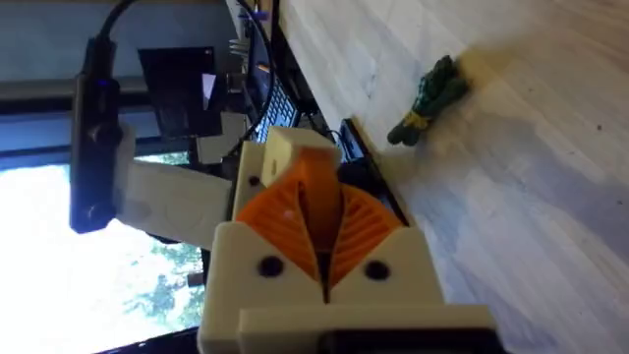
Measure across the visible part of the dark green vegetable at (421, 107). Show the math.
True span ≈ 9.4 cm
Edge pixels: (388, 141), (458, 70)
Span in the image = sqrt((458 - 388)^2 + (141 - 70)^2) = 100 px
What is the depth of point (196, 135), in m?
2.192
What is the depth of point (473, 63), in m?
0.281
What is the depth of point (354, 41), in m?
0.474
